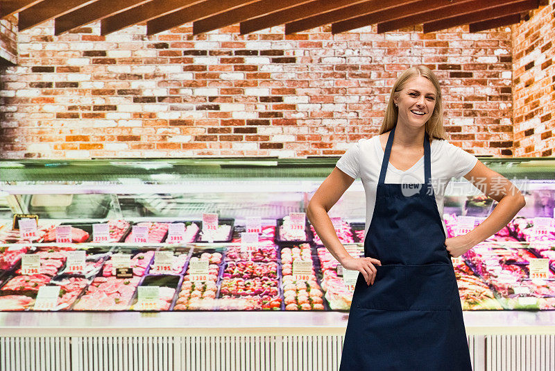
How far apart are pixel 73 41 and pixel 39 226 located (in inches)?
93.0

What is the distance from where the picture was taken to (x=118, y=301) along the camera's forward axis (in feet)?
9.53

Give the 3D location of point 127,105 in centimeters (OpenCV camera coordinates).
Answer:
(-139, -75, 478)

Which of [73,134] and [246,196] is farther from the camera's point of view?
[73,134]

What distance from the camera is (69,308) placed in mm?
2873

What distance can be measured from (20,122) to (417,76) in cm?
416

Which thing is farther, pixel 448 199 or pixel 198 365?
pixel 448 199

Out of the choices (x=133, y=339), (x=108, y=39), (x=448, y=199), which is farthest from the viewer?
(x=108, y=39)

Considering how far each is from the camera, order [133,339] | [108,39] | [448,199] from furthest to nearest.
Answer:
[108,39], [448,199], [133,339]

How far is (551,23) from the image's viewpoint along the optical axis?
4.13 m

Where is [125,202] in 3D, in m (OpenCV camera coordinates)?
(-0.92, 0.10, 3.09)

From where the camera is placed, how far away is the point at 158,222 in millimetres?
3146

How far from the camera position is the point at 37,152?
4781mm

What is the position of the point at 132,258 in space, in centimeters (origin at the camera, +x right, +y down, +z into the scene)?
(-88, 44, 309)

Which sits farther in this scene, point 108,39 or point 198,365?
point 108,39

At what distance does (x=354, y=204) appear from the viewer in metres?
3.31

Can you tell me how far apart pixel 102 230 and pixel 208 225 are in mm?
631

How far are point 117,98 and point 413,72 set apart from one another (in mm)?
3581

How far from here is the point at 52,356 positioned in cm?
278

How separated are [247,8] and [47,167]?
2.39m

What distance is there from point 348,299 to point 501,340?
0.83m

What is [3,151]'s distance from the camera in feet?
15.6

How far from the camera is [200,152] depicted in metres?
4.81
